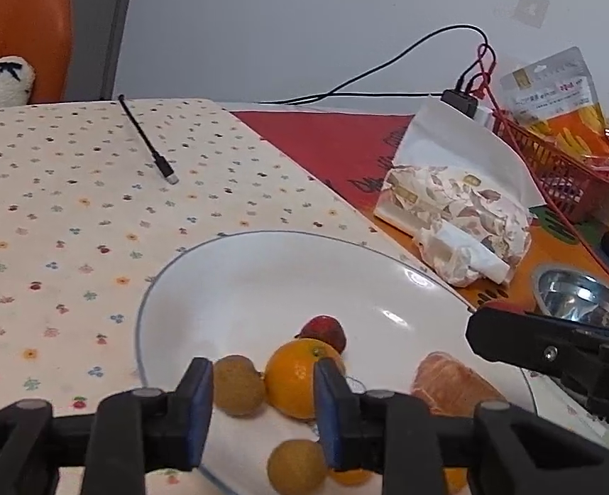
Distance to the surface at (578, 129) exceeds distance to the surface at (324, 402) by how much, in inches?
21.9 inches
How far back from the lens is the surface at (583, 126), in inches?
26.6 inches
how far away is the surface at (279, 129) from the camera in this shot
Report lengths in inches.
23.5 inches
